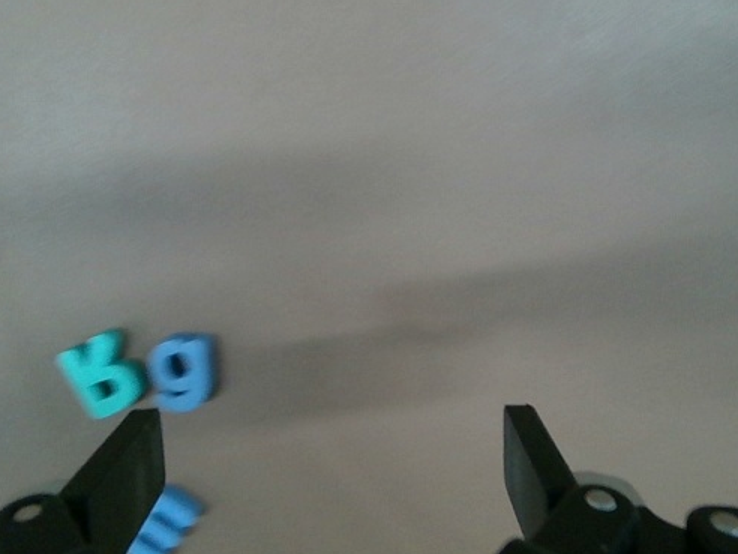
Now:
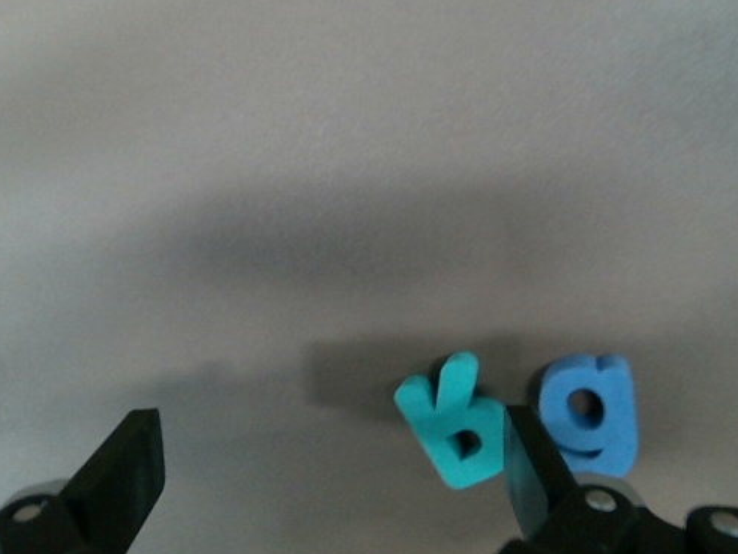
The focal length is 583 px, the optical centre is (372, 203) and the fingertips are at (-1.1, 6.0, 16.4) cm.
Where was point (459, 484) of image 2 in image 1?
[99, 414]
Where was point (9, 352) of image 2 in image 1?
out of view
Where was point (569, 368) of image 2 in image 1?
[170, 340]
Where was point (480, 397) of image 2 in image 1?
[121, 358]
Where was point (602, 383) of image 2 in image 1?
[188, 349]
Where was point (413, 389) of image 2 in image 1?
[71, 353]
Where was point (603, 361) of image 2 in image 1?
[192, 336]
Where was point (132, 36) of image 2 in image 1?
out of view
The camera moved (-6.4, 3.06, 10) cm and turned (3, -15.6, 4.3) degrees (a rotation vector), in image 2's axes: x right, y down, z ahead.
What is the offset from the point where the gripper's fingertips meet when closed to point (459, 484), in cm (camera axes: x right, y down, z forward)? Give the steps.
Same point in image 1: (99, 414)
Lens distortion: small
Without the rotation = (99, 414) rotated by (-3, 15.6, -4.3) degrees = (287, 444)
Parallax in x = 287 - 459 = -172 px
Pixels from centre = 287 - 372 = -85 px
Depth = (focal length · move right - pixels from centre · move ahead) / parallax = (583 · (-6.4) - (-85) · 10) / (-172) = (-3731.2 - (-850)) / (-172) = -2881.2 / (-172) = 16.8 cm
Right of the camera = (x - centre x) · depth / focal length = (459 - 372) · 16.8 / 583 = 2.5 cm
Down from the camera = (y - centre y) · depth / focal length = (484 - 203) · 16.8 / 583 = 8.1 cm
From the fingertips = (right, down, depth) - fingertips = (2.5, 8.1, 16.8) - (-1.1, 6.0, 16.4) = (3.6, 2.1, 0.4) cm
Is that point where the fingertips would close? no
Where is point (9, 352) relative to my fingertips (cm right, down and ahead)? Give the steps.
Same point in image 1: out of view, so can't triangulate
Estimated depth ≈ 23.0 cm
Right of the camera ≈ -14.5 cm
Down from the camera ≈ 5.9 cm
From the fingertips = (right, down, depth) - fingertips = (-14.5, 5.9, 23.0) - (-1.1, 6.0, 16.4) = (-13.4, -0.1, 6.6) cm
Is that point where the fingertips would close? no
